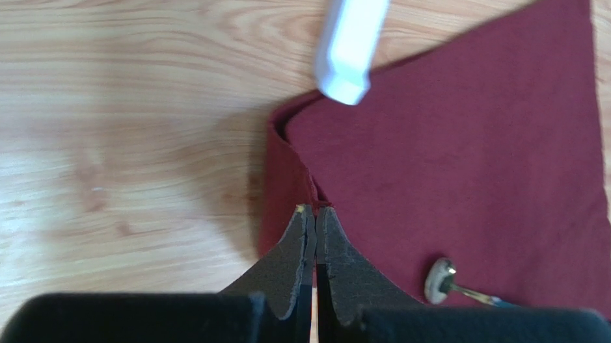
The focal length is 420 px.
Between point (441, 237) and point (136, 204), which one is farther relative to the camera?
point (441, 237)

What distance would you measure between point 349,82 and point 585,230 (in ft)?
1.24

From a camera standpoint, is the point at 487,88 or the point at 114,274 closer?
the point at 114,274

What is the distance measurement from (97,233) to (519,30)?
0.36m

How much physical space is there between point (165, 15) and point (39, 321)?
0.730 feet

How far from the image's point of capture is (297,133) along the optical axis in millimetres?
271

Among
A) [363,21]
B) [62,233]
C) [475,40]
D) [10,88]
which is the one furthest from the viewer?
[475,40]

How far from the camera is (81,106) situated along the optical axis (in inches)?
8.45

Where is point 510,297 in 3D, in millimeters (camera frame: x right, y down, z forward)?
(205, 127, 417)

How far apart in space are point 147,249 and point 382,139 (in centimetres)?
17.3

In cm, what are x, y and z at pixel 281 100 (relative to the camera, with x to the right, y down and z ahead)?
(-1.5, -4.5, 26.6)

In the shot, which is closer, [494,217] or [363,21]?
[363,21]

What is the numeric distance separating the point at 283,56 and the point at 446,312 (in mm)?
245

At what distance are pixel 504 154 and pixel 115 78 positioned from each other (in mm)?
321

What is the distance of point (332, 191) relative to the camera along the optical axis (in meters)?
0.29

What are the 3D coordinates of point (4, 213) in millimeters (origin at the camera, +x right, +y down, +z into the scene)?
(-145, 20, 207)

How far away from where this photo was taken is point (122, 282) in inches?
9.38

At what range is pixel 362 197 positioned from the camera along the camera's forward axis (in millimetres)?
307

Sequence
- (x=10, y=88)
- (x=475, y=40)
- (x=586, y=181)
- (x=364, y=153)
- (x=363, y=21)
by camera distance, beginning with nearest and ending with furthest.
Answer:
(x=10, y=88) < (x=363, y=21) < (x=364, y=153) < (x=475, y=40) < (x=586, y=181)

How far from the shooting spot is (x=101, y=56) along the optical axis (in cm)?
21.5

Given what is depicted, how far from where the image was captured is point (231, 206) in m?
0.26

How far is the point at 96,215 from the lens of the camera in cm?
22.6

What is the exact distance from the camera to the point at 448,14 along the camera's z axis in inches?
12.62
